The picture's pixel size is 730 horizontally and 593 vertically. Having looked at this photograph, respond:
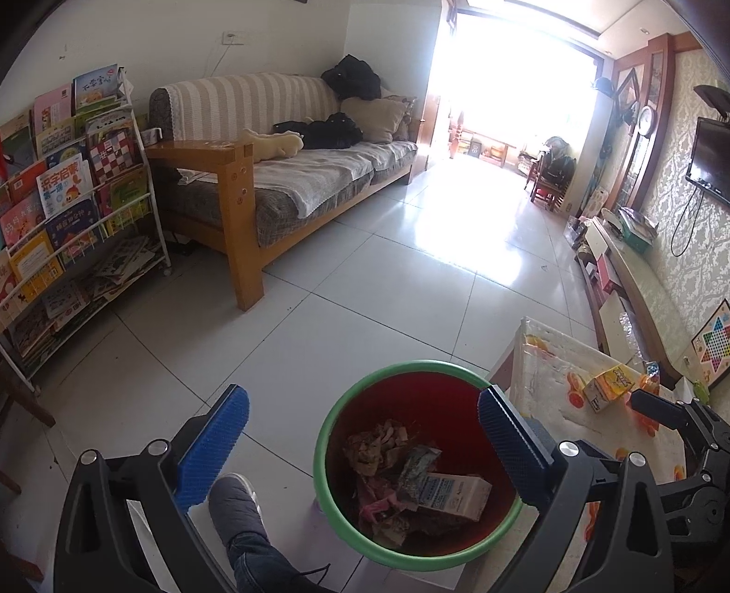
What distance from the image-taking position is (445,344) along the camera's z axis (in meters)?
1.01

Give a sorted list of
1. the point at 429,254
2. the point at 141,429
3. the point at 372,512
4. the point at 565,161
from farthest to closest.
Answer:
the point at 565,161, the point at 429,254, the point at 141,429, the point at 372,512

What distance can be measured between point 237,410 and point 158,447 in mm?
39

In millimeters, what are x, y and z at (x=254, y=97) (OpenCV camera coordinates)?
(-560, -1027, 1126)

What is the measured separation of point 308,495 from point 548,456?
697 millimetres

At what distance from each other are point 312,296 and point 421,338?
443 mm

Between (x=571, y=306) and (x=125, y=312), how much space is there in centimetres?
224.3

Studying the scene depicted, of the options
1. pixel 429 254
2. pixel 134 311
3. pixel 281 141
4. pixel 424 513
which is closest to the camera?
pixel 424 513

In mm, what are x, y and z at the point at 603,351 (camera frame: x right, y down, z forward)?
(1184, 256, 1032)

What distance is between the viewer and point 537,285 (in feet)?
4.69

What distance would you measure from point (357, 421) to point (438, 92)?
9.230 ft

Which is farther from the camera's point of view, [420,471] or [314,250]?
[314,250]

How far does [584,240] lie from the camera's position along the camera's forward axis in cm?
172.5

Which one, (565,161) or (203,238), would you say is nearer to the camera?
(203,238)

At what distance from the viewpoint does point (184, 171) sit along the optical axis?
97.9 centimetres

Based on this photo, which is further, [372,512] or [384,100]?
[384,100]

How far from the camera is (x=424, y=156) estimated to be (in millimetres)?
2521

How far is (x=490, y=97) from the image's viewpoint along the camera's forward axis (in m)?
3.22

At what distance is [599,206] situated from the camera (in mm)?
2070

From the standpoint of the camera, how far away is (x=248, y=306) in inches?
39.41

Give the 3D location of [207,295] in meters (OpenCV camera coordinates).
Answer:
(-0.629, -0.010, 1.025)

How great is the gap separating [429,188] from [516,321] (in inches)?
61.57

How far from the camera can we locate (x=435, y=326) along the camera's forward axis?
1.07m
